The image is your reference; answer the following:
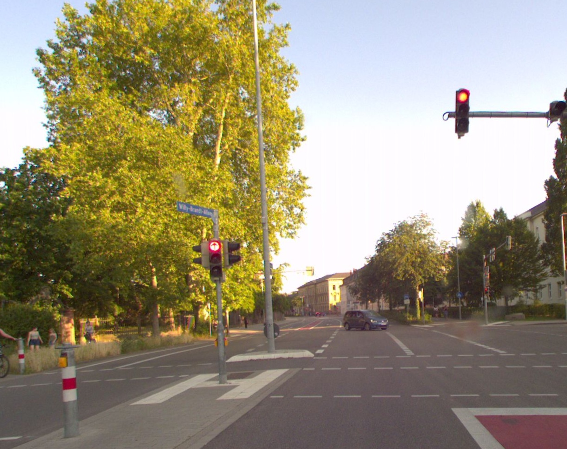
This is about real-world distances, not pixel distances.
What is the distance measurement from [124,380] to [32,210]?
137 ft

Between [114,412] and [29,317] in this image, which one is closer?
[114,412]

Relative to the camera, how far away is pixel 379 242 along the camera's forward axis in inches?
2037

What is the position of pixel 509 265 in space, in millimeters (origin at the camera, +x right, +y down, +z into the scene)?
(22375, 3734, 41312)

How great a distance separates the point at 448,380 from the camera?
871cm

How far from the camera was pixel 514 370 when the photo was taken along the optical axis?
381 inches

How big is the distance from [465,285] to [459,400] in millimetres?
41761

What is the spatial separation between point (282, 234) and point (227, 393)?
3357cm

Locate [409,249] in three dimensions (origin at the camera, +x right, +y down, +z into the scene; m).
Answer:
(11.71, 2.11, 40.09)

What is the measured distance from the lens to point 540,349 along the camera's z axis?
14376mm

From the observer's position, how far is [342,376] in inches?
393

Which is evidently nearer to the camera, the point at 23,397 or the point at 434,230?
the point at 23,397

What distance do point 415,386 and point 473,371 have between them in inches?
96.4

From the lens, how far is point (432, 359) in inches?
504

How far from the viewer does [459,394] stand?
7.22 metres

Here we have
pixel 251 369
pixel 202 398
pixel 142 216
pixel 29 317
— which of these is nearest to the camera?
pixel 202 398

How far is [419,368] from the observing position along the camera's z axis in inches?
430

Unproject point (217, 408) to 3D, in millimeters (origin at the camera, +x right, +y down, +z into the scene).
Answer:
(-1048, 2952, 7277)

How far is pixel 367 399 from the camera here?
7182 millimetres

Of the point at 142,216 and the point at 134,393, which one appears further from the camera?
the point at 142,216

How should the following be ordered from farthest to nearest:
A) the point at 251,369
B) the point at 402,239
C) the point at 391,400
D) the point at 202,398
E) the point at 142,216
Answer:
the point at 402,239, the point at 142,216, the point at 251,369, the point at 202,398, the point at 391,400

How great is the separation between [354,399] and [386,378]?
8.11ft

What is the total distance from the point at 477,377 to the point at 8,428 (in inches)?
340
